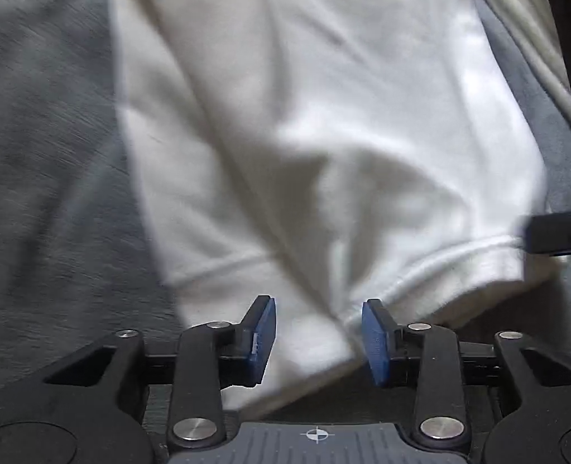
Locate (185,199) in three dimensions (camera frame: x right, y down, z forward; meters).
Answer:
(-0.045, -0.014, 0.183)

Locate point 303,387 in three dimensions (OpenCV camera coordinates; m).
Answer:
(0.007, 0.068, 0.174)

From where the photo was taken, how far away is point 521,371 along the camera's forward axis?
0.241ft

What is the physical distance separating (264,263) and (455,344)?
0.105m

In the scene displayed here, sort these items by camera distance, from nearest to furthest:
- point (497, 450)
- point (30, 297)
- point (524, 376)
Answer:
point (497, 450)
point (524, 376)
point (30, 297)

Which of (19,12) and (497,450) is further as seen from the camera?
(19,12)

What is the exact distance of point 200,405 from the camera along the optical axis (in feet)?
0.228

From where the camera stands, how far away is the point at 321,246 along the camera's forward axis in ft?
0.611

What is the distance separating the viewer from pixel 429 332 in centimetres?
10.2

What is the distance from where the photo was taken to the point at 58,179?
0.584 feet

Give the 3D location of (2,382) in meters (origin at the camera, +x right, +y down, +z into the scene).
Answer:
(-0.126, 0.067, 0.145)

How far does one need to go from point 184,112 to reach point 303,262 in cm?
9.2

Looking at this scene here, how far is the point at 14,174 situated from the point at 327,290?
0.526 ft

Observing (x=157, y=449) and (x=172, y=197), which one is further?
(x=172, y=197)

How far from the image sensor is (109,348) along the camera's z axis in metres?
0.093

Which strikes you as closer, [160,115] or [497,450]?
[497,450]

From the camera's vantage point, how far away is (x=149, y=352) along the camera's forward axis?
0.318 ft

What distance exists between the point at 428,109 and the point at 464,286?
4.30 inches

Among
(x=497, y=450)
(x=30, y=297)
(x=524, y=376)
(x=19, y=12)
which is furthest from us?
(x=19, y=12)

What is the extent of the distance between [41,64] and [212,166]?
119 millimetres

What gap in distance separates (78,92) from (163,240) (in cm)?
9.5

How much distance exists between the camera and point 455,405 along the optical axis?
0.066 m

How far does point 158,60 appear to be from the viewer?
199 millimetres
